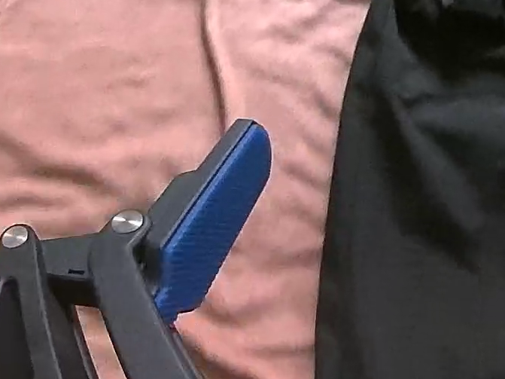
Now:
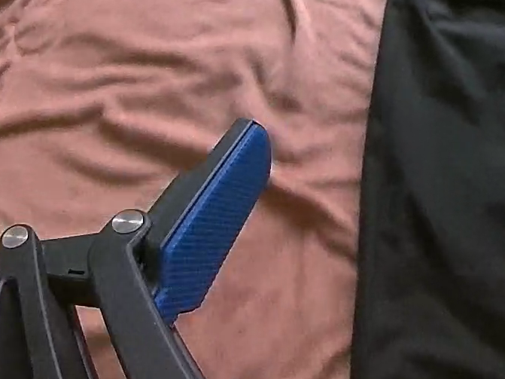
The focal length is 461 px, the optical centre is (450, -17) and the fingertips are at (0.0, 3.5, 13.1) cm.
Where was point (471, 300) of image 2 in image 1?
out of view
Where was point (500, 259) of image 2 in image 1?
out of view
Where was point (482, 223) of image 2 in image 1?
out of view
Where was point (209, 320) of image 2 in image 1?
out of view
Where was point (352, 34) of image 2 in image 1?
[301, 129]
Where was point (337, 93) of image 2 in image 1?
[281, 225]
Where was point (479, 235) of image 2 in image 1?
out of view
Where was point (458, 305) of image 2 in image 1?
out of view
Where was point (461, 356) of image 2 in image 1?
out of view
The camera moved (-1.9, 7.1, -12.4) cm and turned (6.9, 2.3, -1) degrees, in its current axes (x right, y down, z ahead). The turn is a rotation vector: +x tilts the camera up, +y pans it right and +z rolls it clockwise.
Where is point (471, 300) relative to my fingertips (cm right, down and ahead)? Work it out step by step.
In image 1: out of view, so can't triangulate
Estimated depth ≈ 20.7 cm
Right of the camera ≈ 1.1 cm
Down from the camera ≈ 17.1 cm
Offset = (right, down, depth) − fingertips = (1.1, 17.1, 20.7) − (0.0, 3.5, 13.1) = (1.1, 13.6, 7.6) cm
If I closed now, would that point be between the fingertips? no
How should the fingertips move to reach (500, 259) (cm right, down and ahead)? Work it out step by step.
In image 1: out of view, so can't triangulate
Estimated depth ≈ 22.9 cm
Right of the camera ≈ 2.9 cm
Down from the camera ≈ 15.8 cm
Offset = (right, down, depth) − fingertips = (2.9, 15.8, 22.9) − (0.0, 3.5, 13.1) = (2.9, 12.3, 9.8) cm
If I closed now, would that point be between the fingertips? no
